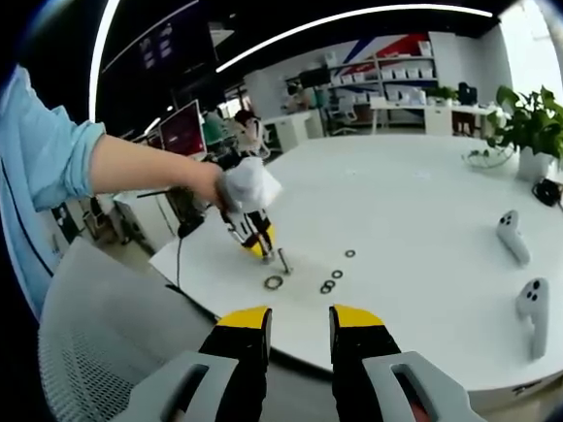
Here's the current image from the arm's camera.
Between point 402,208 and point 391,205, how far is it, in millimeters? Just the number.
30
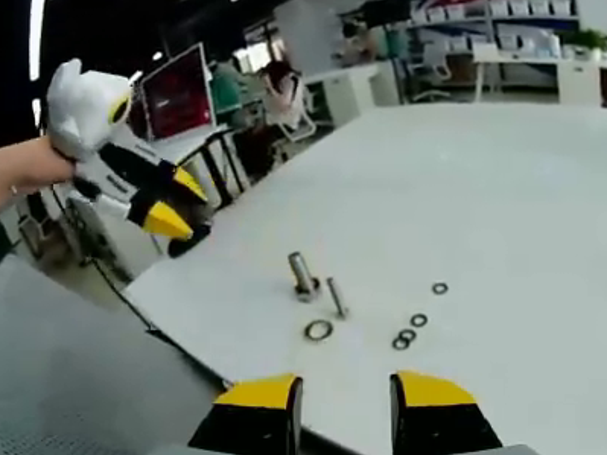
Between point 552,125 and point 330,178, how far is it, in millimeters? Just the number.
657
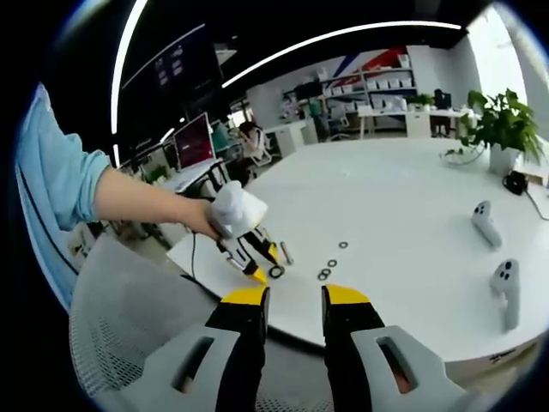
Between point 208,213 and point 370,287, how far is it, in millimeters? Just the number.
297
